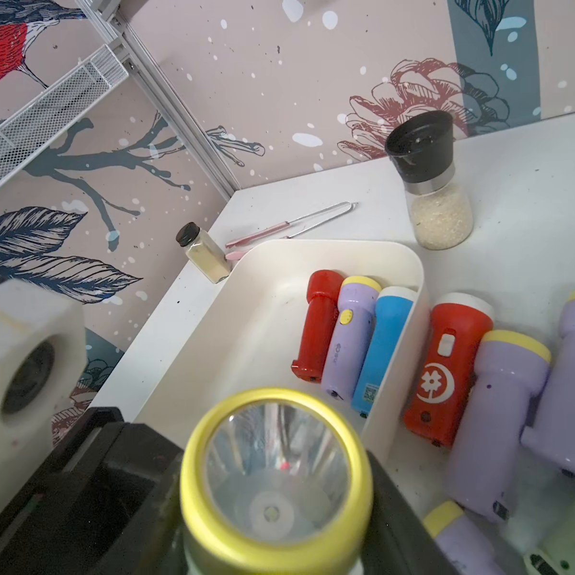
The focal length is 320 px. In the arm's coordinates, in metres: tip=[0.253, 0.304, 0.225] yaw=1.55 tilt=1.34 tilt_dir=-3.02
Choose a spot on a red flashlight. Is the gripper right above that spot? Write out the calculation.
Red flashlight: pixel (463, 314)
Going straight down, the gripper lands at: (275, 468)
Offset right in the image ≈ 0.087 m
Offset up in the image ≈ 0.151 m
Image right, in the arm's axes = (cos(yaw), sin(yaw)) = (cos(1.55), sin(1.55)) = (0.021, 1.000)
Image up, in the arm's axes = (-sin(yaw), cos(yaw)) = (-1.000, 0.021)
Move = offset right × image right + offset up × image up = 0.087 × (0.021, 1.000) + 0.151 × (-1.000, 0.021) = (-0.149, 0.090) m
Goal = tip + move = (0.253, 0.304) + (-0.149, 0.090) = (0.104, 0.394) m
Distance to move = √((-0.149)² + 0.090²) = 0.174 m
Lined up (within 0.02 m)? 0.174 ≥ 0.02, so no
